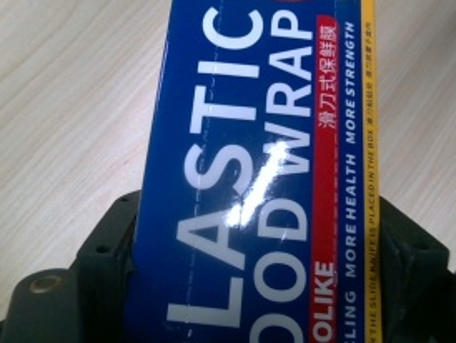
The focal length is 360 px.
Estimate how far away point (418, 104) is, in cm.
30.0
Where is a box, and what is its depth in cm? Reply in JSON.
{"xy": [253, 303], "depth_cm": 7.7}
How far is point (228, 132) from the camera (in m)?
0.087
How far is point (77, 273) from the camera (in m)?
0.073
